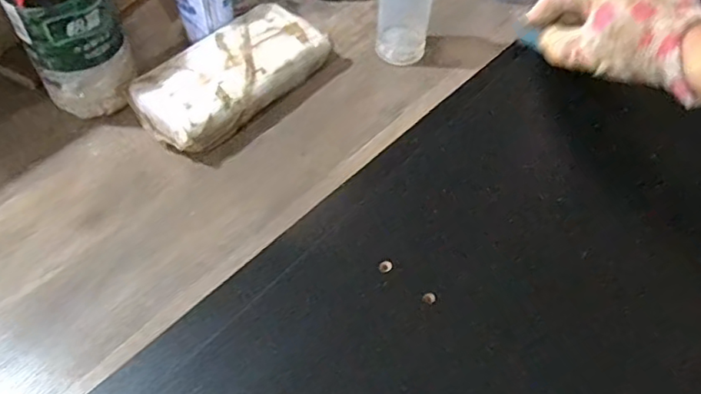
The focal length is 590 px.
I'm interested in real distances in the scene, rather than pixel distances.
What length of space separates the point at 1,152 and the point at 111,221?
197mm

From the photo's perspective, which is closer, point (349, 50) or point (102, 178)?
point (102, 178)

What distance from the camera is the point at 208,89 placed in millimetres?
667

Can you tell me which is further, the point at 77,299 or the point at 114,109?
the point at 114,109

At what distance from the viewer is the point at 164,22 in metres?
0.832

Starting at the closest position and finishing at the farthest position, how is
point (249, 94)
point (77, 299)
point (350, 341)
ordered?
point (350, 341) < point (77, 299) < point (249, 94)

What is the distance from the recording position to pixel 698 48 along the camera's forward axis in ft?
1.126

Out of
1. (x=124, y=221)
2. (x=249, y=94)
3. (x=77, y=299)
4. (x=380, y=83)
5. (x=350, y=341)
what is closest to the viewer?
(x=350, y=341)

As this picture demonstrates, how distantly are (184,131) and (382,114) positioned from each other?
240mm

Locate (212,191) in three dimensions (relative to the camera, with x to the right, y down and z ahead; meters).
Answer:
(-0.152, -0.006, 0.651)

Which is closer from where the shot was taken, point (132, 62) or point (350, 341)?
point (350, 341)

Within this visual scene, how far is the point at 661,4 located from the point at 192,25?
560mm

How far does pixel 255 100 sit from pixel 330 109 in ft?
0.337

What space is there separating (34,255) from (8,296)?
0.049m

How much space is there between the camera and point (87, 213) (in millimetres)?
631

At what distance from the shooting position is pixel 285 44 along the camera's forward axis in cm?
72.7

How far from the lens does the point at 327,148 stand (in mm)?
707

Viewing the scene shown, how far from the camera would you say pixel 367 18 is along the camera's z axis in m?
0.864

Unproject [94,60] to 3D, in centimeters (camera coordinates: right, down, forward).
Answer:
(-28.3, -15.1, 65.9)

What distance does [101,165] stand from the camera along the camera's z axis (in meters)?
0.671

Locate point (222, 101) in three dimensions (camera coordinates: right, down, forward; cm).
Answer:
(-14.5, -10.7, 67.0)

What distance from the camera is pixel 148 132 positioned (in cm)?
69.3

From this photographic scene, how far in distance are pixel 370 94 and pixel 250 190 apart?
0.214 m
